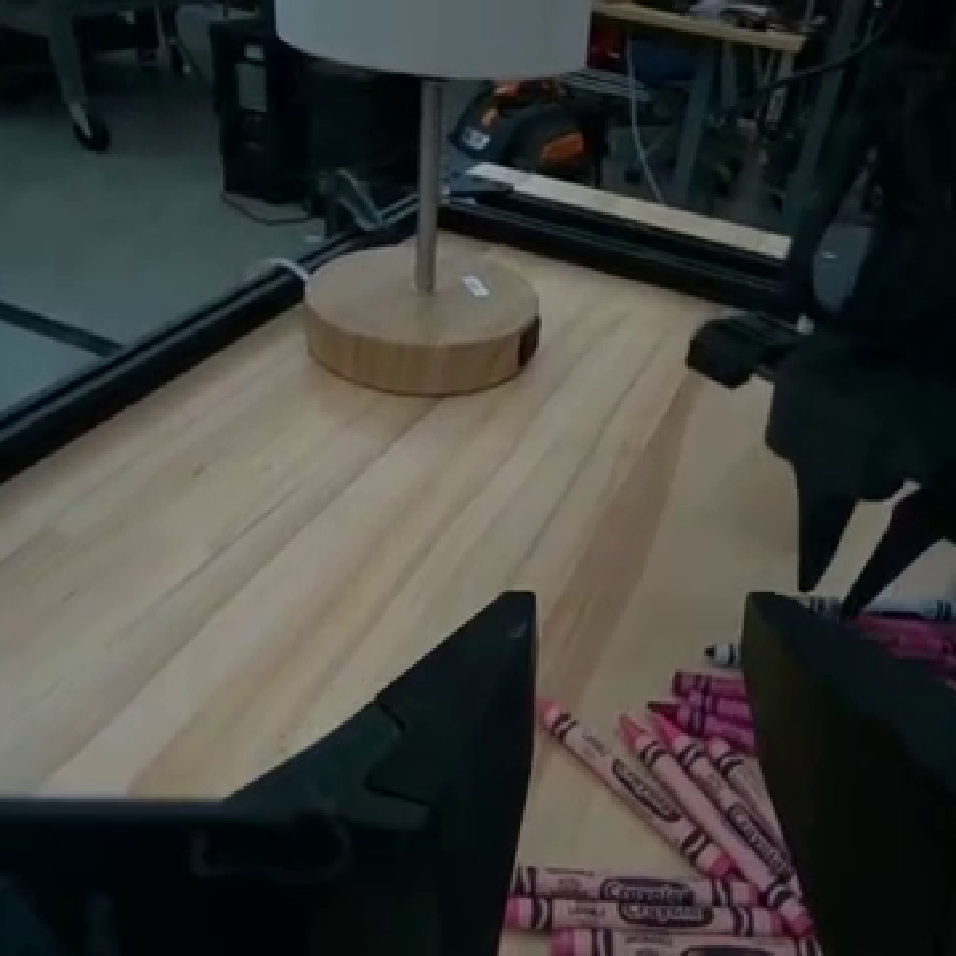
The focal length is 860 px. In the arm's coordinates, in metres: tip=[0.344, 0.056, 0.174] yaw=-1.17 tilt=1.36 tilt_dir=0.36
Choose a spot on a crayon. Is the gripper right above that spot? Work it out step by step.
Crayon: at (643, 795)
Going straight down, the gripper lands: below the image
Gap right in the image ~ 0.040 m
Gap up in the image ~ 0.109 m
Image right, in the arm's axes = (cos(yaw), sin(yaw)) = (cos(-1.17), sin(-1.17)) = (0.390, -0.921)
Image up, in the arm's axes = (-sin(yaw), cos(yaw)) = (0.921, 0.390)
Move = gap right * image right + gap up * image up = 0.040 * (0.390, -0.921) + 0.109 * (0.921, 0.390) = (0.116, 0.006) m
Goal = tip + move = (0.344, 0.056) + (0.116, 0.006) = (0.460, 0.062) m
Length of the move = sqrt(0.116**2 + 0.006**2) = 0.116 m
Lined up (within 0.02 m)? 0.116 >= 0.02, so no
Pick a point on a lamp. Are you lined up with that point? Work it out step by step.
Lamp: at (423, 327)
Going straight down, the gripper lands: below the image
Gap right in the image ~ -0.074 m
Gap up in the image ~ 0.376 m
Image right, in the arm's axes = (cos(yaw), sin(yaw)) = (cos(-1.17), sin(-1.17)) = (0.390, -0.921)
Image up, in the arm's axes = (-sin(yaw), cos(yaw)) = (0.921, 0.390)
Move = gap right * image right + gap up * image up = -0.074 * (0.390, -0.921) + 0.376 * (0.921, 0.390) = (0.317, 0.215) m
Goal = tip + move = (0.344, 0.056) + (0.317, 0.215) = (0.661, 0.271) m
Length of the move = sqrt(0.317**2 + 0.215**2) = 0.383 m
Lined up (within 0.02 m)? 0.383 >= 0.02, so no
